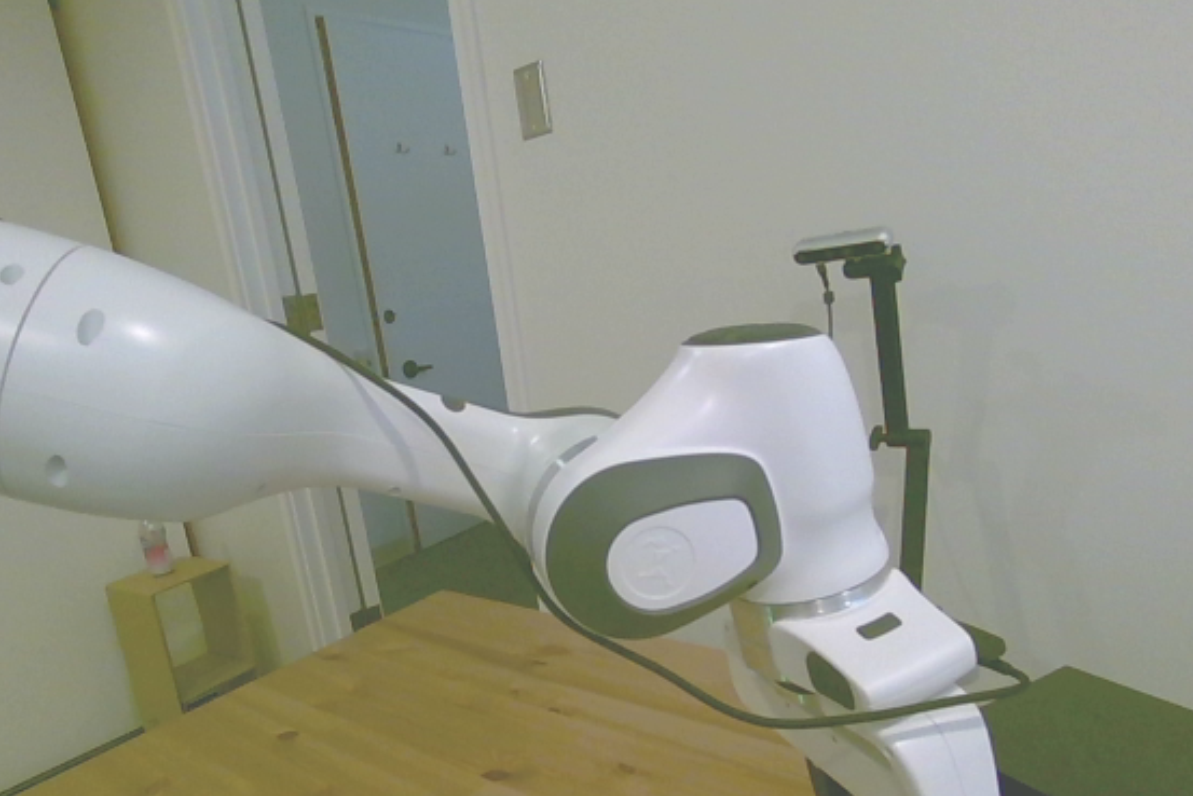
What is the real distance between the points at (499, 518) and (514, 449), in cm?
4.1
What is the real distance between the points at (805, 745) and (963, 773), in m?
0.12
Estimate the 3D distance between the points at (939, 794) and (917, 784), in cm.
1.1
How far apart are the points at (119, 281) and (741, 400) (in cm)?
25.9
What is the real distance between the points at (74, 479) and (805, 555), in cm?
31.3
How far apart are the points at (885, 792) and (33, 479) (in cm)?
39.9
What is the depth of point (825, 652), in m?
0.40
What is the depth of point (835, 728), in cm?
44.4
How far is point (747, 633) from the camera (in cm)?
43.8
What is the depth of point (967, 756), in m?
0.38
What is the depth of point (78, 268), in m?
0.32
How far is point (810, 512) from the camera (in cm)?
39.4
